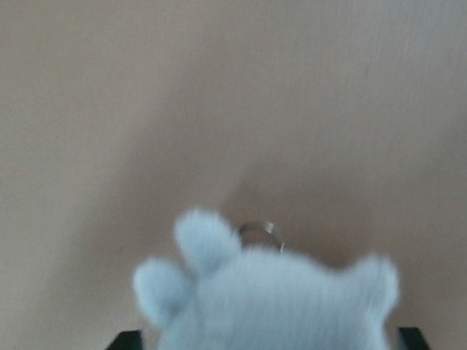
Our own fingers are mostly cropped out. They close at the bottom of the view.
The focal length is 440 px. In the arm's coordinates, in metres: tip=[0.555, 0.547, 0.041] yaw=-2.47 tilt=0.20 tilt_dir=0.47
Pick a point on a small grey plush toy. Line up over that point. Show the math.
Small grey plush toy: pixel (274, 324)
Spot straight below the gripper: (271, 337)
Error right in the image ≈ 0.005 m
Error up in the image ≈ 0.013 m
Image right, in the arm's axes = (cos(yaw), sin(yaw)) = (cos(-2.47), sin(-2.47)) = (-0.783, -0.622)
Image up, in the arm's axes = (-sin(yaw), cos(yaw)) = (0.622, -0.783)
Move = error right * image right + error up * image up = 0.005 * (-0.783, -0.622) + 0.013 * (0.622, -0.783) = (0.004, -0.013) m
Target = tip + move = (0.555, 0.547) + (0.004, -0.013) = (0.559, 0.534) m
Length of the move = sqrt(0.004^2 + (-0.013)^2) = 0.014 m
Already lined up (within 0.02 m)? 0.014 < 0.02, so yes
